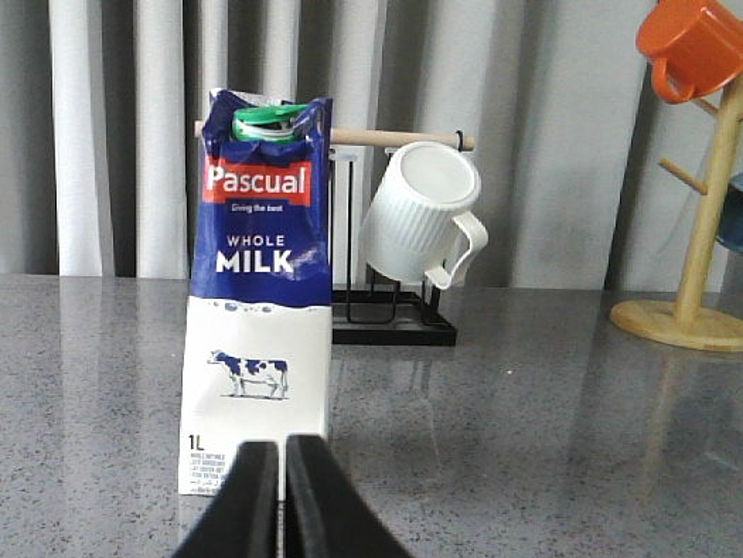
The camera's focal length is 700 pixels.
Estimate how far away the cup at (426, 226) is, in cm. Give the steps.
Actual size ≈ 11.6 cm
Opposite edges: (401, 281), (461, 153)
Size in the image = √((461 − 401)² + (281 − 153)²) = 141 px
Distance = focal length × actual size / size in the image = 700 × 11.6 / 141 = 57.6 cm
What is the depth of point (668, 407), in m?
0.507
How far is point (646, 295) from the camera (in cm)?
81.6
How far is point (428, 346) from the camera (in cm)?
60.1
